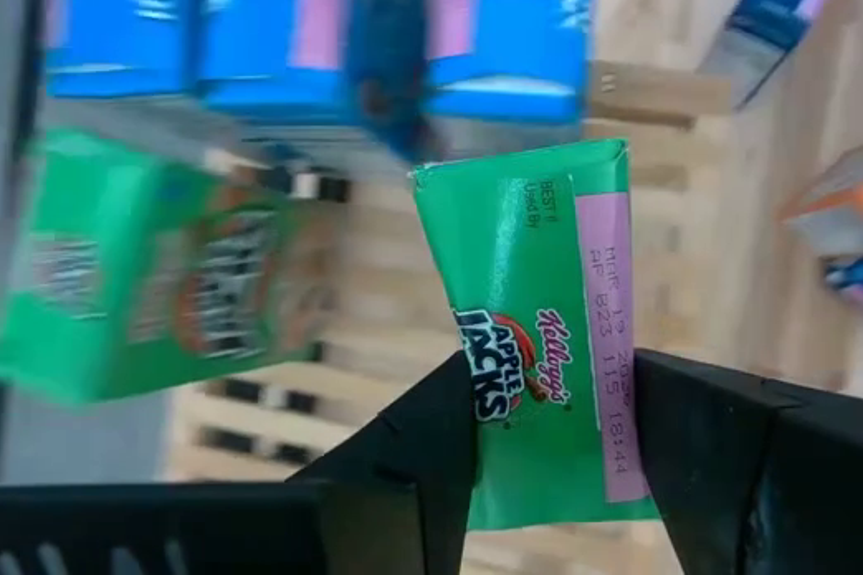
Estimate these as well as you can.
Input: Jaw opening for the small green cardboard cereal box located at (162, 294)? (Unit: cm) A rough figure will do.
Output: 7 centimetres.
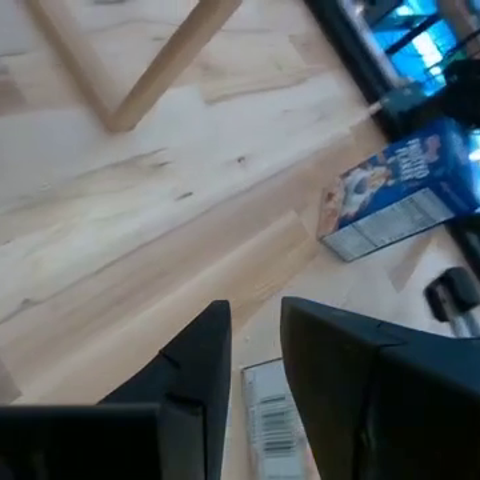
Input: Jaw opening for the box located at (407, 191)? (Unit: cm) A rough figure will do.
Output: 7 centimetres.
